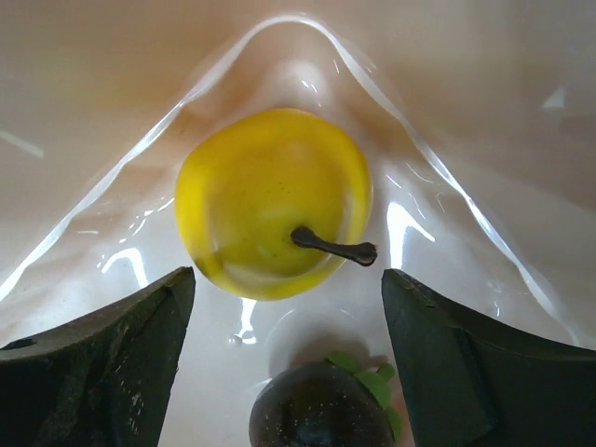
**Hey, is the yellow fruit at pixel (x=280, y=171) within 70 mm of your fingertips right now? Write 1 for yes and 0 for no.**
1

